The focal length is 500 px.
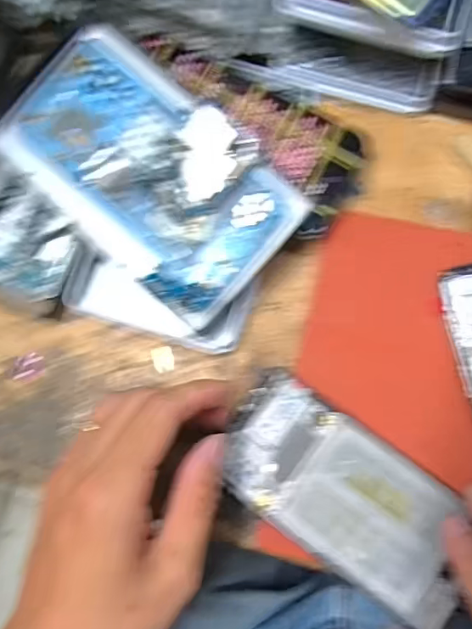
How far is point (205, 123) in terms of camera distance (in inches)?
10.94

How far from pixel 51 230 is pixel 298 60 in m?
0.186

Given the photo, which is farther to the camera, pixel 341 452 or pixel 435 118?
pixel 435 118

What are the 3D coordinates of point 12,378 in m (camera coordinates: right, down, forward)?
(-0.134, 0.039, 0.304)

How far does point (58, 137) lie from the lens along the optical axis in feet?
0.991

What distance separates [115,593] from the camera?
197mm

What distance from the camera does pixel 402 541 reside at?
0.825 feet

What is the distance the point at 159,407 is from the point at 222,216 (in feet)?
0.385

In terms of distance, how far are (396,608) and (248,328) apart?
0.171 m

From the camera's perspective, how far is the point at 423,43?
0.904 ft

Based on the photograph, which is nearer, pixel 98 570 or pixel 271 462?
pixel 98 570

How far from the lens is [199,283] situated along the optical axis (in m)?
0.281

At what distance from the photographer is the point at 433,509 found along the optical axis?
9.88 inches

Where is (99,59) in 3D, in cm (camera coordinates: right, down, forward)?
(-7.9, -14.8, 30.2)

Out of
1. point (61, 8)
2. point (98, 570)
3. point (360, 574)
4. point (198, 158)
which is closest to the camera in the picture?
point (98, 570)

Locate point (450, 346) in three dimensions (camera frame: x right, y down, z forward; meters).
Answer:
(0.123, 0.018, 0.276)

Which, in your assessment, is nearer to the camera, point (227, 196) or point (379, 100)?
point (227, 196)

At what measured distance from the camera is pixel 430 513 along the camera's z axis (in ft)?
0.824

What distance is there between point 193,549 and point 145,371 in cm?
11.2

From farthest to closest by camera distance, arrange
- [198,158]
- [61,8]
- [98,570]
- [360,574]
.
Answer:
[61,8] > [198,158] > [360,574] > [98,570]

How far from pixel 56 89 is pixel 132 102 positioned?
0.149ft

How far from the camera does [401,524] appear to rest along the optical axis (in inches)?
9.98

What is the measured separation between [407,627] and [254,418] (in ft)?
0.435
